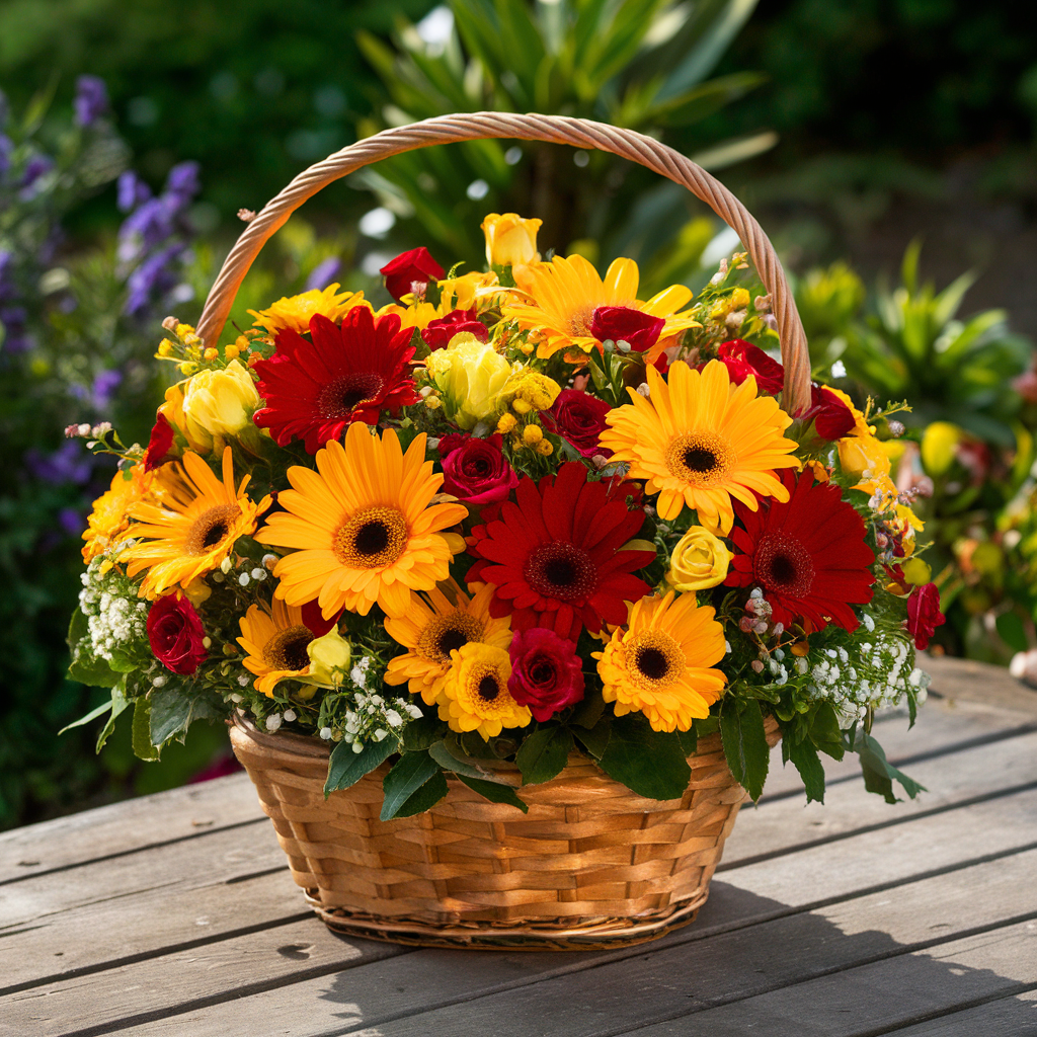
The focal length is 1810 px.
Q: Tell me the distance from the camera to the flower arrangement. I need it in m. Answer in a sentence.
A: In camera coordinates, the flower arrangement has a depth of 0.922 metres.
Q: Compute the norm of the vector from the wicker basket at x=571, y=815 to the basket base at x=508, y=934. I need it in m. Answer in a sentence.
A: The distance separating the wicker basket at x=571, y=815 and the basket base at x=508, y=934 is roughly 0.097 metres.
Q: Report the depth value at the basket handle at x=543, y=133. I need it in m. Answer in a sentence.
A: Measured from the camera, the basket handle at x=543, y=133 is 1.000 metres away.
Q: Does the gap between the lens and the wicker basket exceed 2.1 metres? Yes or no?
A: No.
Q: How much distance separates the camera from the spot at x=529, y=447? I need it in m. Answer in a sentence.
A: As far as I can tell, the spot at x=529, y=447 is 0.963 metres from the camera.
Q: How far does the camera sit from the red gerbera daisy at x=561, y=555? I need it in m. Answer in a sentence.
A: The z-distance from the camera to the red gerbera daisy at x=561, y=555 is 0.926 metres.
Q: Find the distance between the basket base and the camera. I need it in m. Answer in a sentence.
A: In camera coordinates, the basket base has a depth of 1.015 metres.
